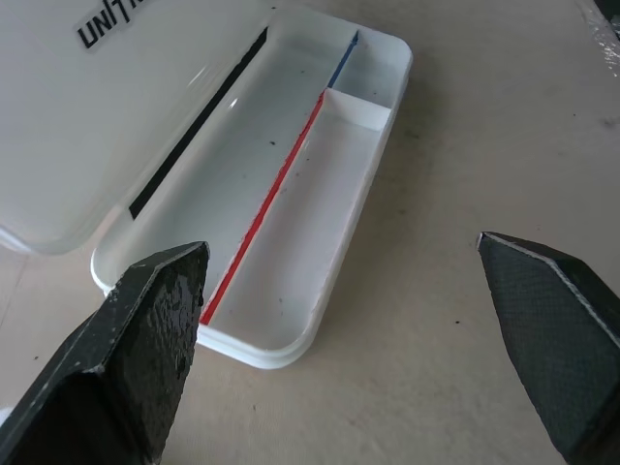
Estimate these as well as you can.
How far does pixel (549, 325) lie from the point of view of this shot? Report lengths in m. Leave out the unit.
0.071

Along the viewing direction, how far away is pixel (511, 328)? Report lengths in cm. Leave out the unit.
8.6

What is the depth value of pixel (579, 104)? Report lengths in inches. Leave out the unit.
9.3

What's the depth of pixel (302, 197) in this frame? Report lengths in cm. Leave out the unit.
17.5

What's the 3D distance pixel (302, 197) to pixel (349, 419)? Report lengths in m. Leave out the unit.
0.094

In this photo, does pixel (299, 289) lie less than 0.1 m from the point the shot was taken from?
no

